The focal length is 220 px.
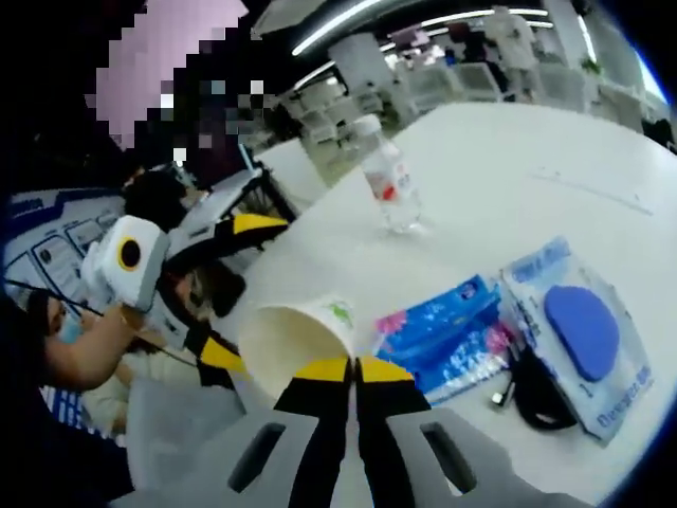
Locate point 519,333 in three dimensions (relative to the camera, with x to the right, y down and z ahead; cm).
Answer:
(15.2, 6.7, 14.8)

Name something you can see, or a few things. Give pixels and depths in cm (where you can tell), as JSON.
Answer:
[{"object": "blue tissue pack", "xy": [444, 329], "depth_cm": 19.1}, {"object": "water bottle", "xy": [388, 187]}, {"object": "cup", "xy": [288, 341], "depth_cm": 12.2}]

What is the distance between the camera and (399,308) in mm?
253

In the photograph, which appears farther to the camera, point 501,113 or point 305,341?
point 501,113

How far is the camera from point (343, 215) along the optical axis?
45.0cm

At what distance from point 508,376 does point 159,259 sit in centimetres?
33.6

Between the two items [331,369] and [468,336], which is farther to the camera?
[468,336]

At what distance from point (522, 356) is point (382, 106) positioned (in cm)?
383.3

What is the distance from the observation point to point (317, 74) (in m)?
3.79

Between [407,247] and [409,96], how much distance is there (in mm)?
2691

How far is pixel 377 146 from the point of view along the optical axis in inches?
9.77

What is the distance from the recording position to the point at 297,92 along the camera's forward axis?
160.53 inches

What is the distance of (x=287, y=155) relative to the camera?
1.71 m

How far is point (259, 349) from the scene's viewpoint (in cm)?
12.4

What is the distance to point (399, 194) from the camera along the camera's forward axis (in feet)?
0.91

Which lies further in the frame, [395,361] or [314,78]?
[314,78]

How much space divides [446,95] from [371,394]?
3.04 m

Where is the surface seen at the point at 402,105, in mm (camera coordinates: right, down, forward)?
(752, -2141, 2554)
